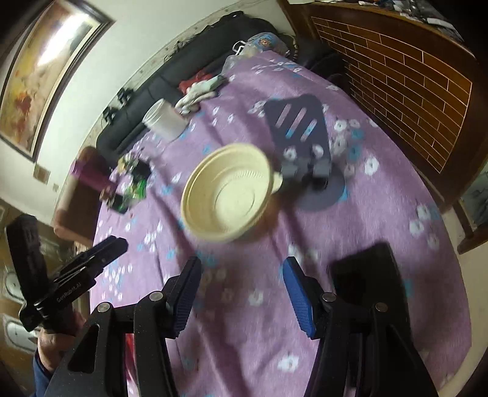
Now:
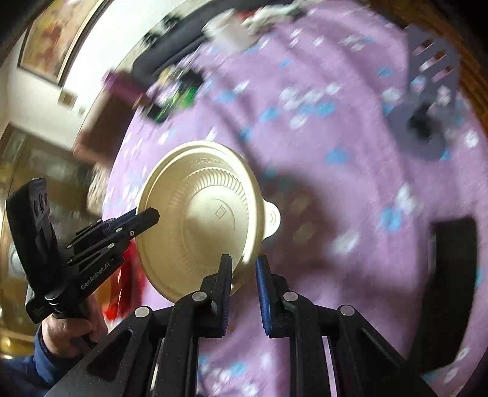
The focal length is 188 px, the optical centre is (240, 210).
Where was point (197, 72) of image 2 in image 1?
[145, 161]
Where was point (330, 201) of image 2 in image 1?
[240, 268]
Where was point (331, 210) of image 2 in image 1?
[242, 275]
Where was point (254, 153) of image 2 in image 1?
[188, 239]
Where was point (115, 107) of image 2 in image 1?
[85, 186]
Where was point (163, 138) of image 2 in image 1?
[128, 226]
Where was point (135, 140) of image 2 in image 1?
[106, 226]
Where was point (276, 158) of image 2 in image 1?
[203, 242]
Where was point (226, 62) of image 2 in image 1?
[166, 150]
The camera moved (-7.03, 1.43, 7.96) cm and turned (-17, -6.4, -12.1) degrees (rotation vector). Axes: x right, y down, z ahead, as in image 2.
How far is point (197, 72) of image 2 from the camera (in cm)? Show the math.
Same point in image 1: (145, 161)
Lens distortion: too large to triangulate
Depth ≈ 34.3 cm
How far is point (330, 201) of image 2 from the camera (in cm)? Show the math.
Same point in image 1: (240, 268)
Lens distortion: too large to triangulate
Depth ≈ 17.2 cm
